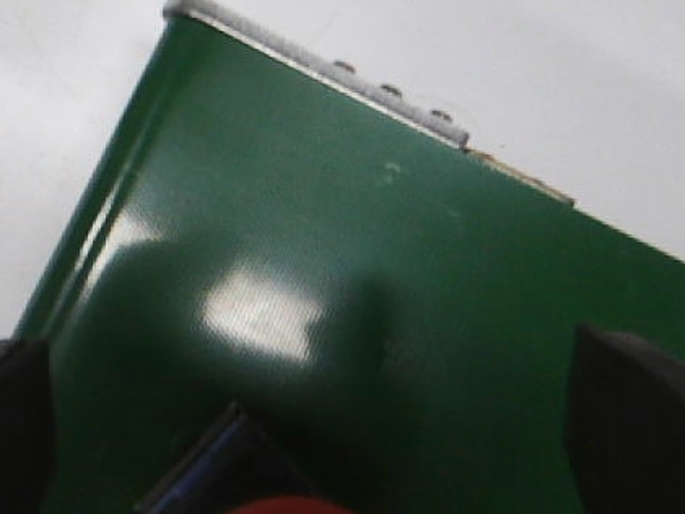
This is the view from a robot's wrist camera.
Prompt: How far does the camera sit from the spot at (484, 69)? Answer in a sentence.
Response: Relative to the camera, the spot at (484, 69) sits at a depth of 27.7 centimetres.

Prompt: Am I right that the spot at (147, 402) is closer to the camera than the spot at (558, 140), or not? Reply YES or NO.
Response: YES.

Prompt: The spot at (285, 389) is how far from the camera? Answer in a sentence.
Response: The spot at (285, 389) is at a depth of 19.1 centimetres.

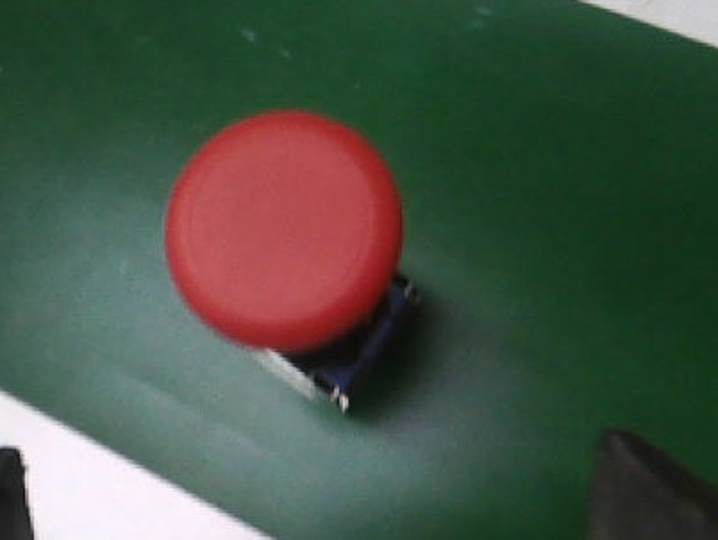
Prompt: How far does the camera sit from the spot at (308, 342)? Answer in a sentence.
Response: Relative to the camera, the spot at (308, 342) sits at a depth of 12.1 centimetres.

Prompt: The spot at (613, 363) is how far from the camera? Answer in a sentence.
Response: The spot at (613, 363) is at a depth of 20.1 centimetres.

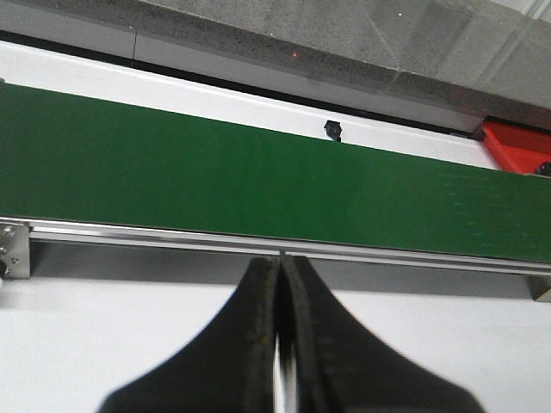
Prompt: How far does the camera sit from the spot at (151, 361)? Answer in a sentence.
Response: Relative to the camera, the spot at (151, 361) sits at a depth of 32.1 centimetres.

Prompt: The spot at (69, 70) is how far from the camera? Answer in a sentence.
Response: The spot at (69, 70) is at a depth of 53.2 centimetres.

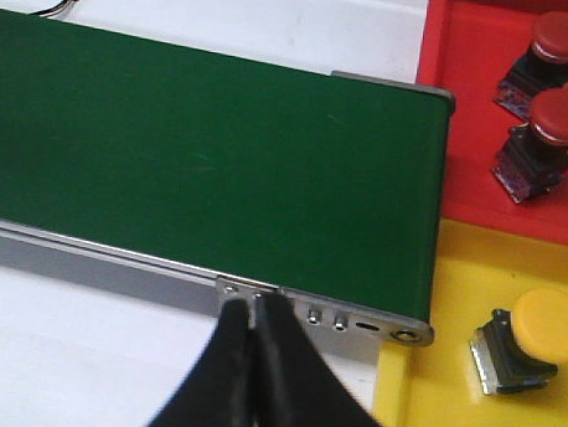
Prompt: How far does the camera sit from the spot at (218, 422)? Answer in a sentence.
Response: Relative to the camera, the spot at (218, 422) sits at a depth of 7.4 centimetres.

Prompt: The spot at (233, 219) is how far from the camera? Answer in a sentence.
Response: The spot at (233, 219) is at a depth of 33.3 centimetres.

